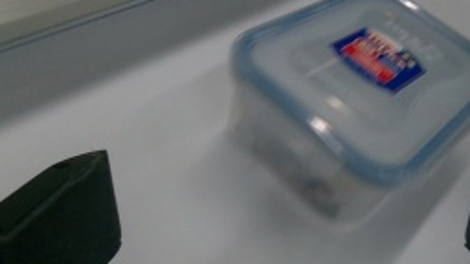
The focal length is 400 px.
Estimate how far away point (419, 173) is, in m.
0.144
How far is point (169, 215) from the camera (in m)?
0.166
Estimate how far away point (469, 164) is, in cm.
23.1
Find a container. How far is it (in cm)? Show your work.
Location: (368, 85)
Endpoints: (277, 20), (433, 161)
Apparent size = √((433 − 277)² + (161 − 20)²) = 210 px
Real size ≈ 8.7 cm
Distance = focal length × real size / apparent size = 400 × 8.7 / 210 = 16.6 cm
